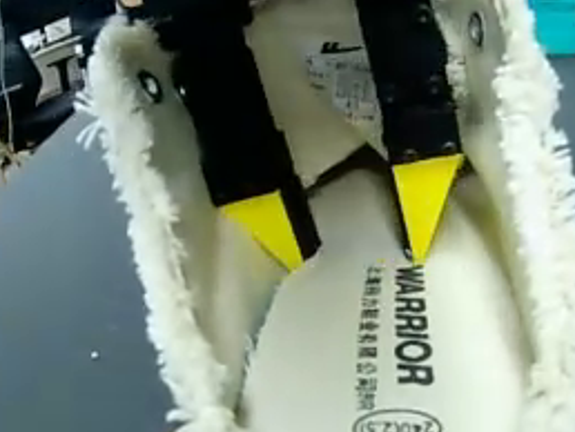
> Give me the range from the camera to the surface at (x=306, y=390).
about 9.4 centimetres
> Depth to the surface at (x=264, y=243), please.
about 14.2 centimetres
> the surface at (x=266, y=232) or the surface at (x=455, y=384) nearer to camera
the surface at (x=455, y=384)
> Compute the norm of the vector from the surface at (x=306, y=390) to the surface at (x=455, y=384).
about 3.1 centimetres
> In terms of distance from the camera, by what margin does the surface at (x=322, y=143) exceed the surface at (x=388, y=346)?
about 6.2 centimetres
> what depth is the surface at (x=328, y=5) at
about 13.4 centimetres
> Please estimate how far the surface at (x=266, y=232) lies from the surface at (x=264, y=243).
about 0.4 centimetres
